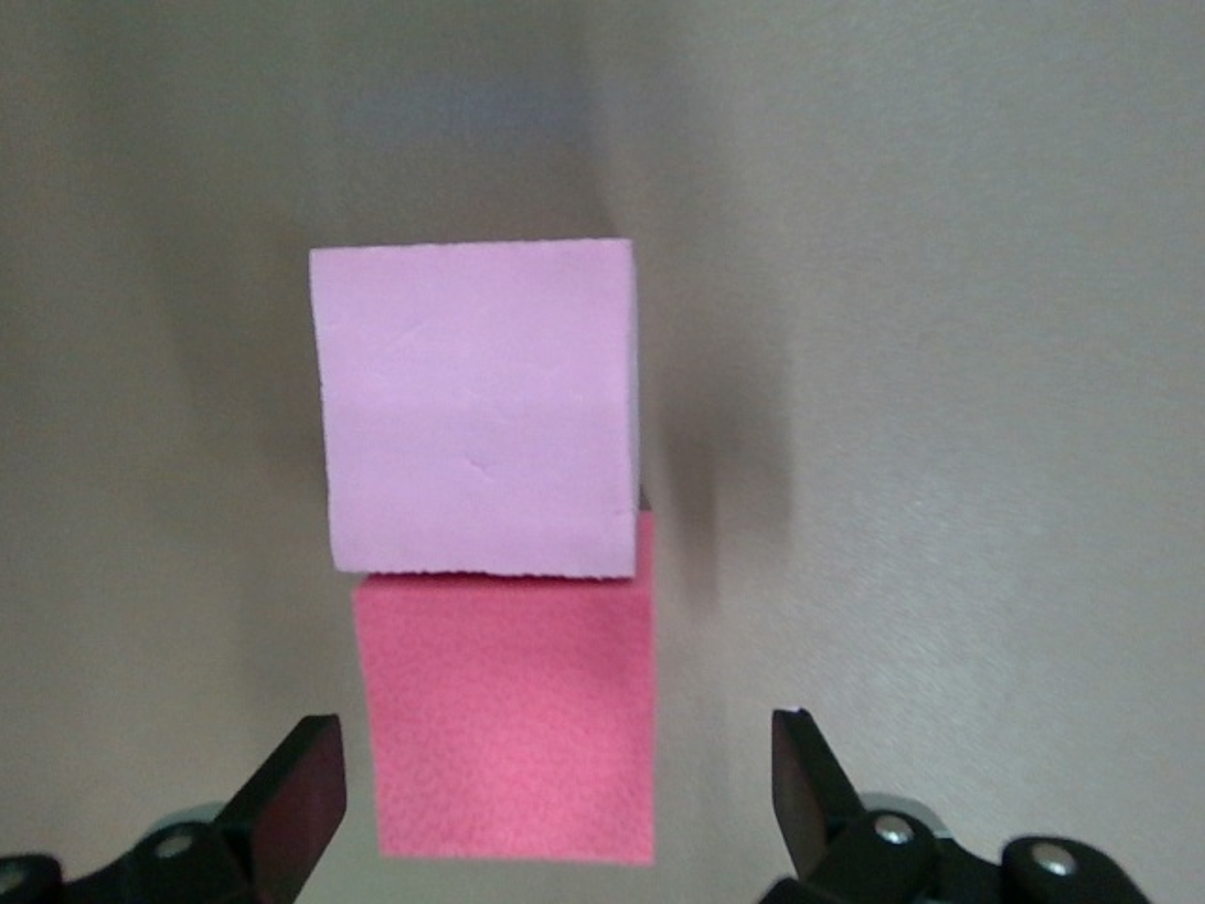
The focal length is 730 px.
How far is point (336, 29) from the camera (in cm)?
18.8
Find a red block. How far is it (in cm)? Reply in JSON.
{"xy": [511, 714], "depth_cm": 14.7}
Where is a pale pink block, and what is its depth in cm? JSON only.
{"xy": [482, 405], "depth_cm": 13.9}
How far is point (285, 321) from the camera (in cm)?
20.2
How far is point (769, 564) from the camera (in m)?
0.197
